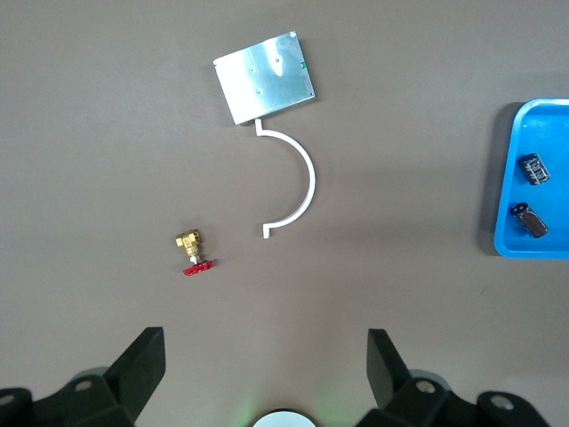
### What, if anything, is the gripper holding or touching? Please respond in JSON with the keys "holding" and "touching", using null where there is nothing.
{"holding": null, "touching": null}

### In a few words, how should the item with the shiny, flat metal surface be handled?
Grip firmly, avoiding its edges.

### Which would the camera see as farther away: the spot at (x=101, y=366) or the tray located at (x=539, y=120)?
spot at (x=101, y=366)

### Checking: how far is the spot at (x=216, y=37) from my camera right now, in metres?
0.537

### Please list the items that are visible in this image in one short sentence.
The image shows a silver metal box, a curved white handle-like piece, a brass fitting with a red handle, a blue tray with two dark cylindrical parts, and two black gripper fingers.

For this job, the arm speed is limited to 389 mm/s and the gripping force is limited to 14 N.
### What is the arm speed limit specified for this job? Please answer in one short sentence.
The arm speed limit is 389 mm/s.

